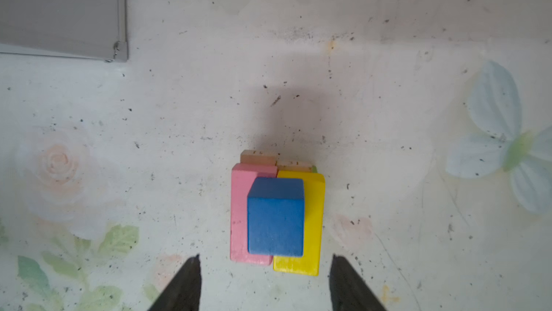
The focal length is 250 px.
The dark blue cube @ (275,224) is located 0.030 m from the end effector's fingertips.
